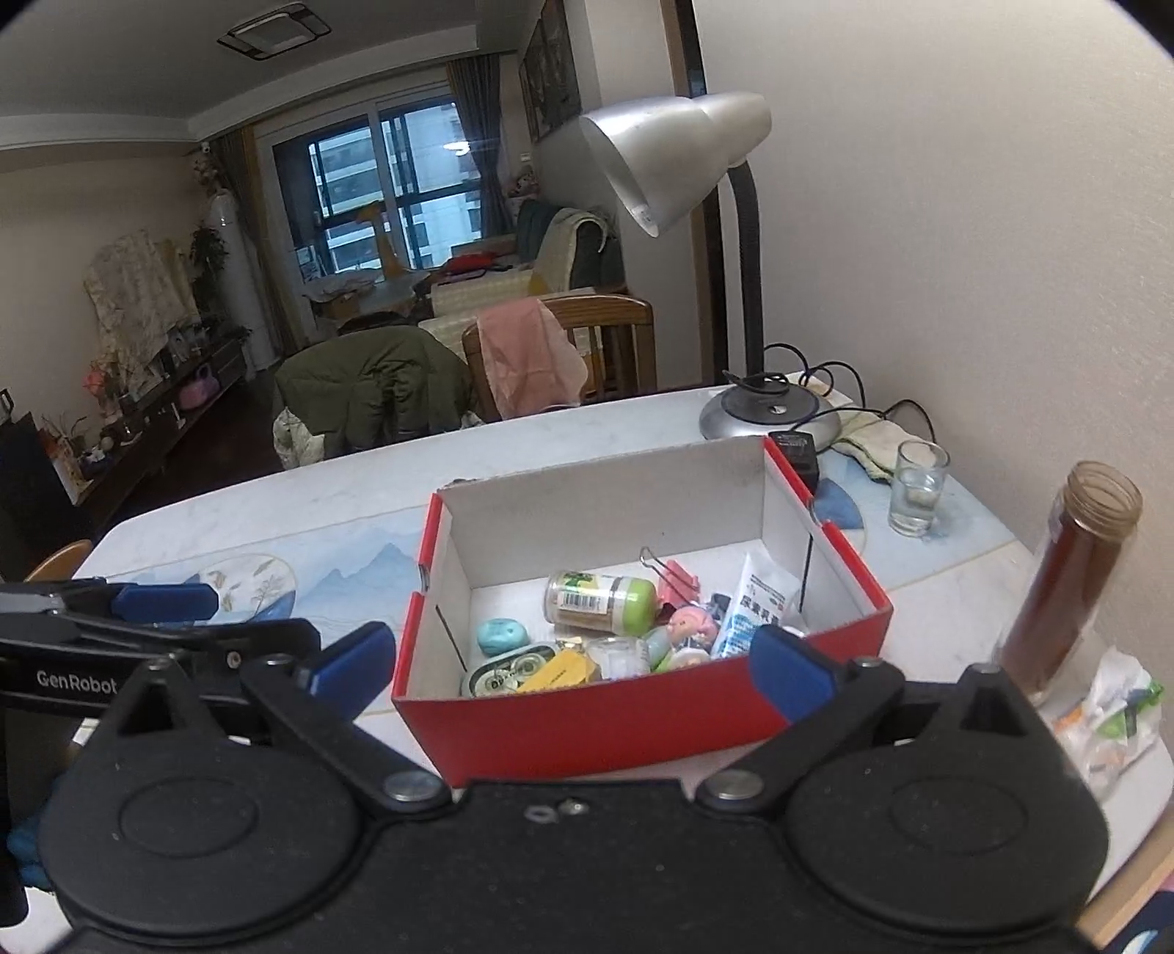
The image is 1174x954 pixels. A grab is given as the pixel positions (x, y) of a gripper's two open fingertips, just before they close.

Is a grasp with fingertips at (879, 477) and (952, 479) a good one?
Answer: Yes

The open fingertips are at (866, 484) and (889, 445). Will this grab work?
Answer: No

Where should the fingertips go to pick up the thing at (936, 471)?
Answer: [[883, 471], [953, 490]]

